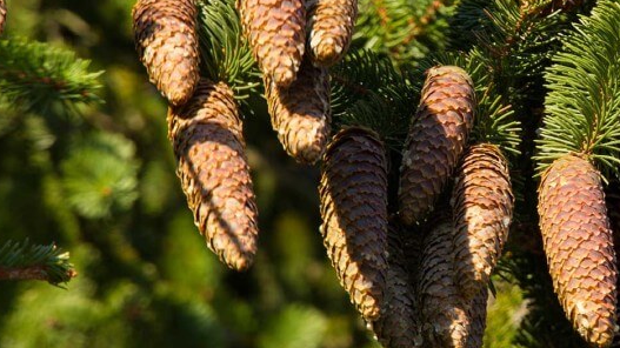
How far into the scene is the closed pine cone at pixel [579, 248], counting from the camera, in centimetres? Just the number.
97.0
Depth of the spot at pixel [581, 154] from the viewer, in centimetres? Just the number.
103.5
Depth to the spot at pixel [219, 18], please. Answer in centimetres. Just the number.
104.1
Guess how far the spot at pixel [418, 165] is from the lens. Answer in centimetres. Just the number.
98.1
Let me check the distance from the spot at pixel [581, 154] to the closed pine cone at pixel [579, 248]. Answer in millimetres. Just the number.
80
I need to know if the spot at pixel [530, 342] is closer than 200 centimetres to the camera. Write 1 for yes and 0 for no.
1
